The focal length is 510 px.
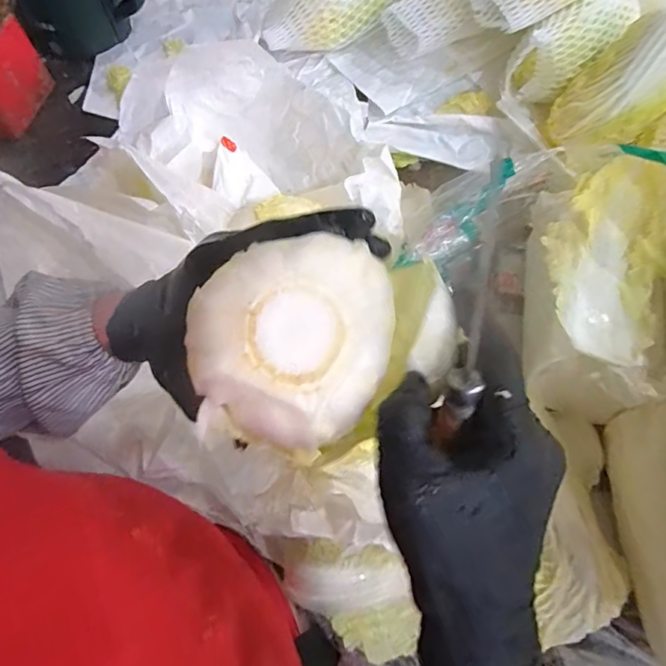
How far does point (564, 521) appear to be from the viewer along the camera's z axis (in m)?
0.470

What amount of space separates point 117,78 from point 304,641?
0.712 m

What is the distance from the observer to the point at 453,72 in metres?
0.715

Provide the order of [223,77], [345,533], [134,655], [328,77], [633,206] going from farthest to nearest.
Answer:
[328,77], [223,77], [633,206], [345,533], [134,655]

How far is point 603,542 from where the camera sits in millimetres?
478

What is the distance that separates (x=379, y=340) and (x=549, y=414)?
360 mm

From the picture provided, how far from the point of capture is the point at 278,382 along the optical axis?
216 millimetres

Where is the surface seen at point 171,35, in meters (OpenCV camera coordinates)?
(-0.254, -0.467, 0.733)

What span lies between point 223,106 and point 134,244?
0.266m

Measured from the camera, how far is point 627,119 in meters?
0.583

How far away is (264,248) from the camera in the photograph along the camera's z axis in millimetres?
236

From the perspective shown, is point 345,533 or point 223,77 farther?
point 223,77

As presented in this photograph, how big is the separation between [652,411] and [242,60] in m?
0.567

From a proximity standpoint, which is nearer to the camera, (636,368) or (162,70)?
(636,368)

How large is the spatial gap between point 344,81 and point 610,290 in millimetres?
472

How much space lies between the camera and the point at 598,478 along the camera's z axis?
49.4cm

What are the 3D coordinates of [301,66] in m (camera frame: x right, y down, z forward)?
(-0.049, -0.401, 0.717)

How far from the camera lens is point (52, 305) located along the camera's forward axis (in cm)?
30.9

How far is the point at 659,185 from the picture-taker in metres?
0.466

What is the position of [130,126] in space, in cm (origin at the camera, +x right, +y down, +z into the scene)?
(-26.8, -27.2, 63.0)

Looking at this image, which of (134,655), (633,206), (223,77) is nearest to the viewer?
(134,655)

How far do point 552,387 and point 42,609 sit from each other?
0.442 meters
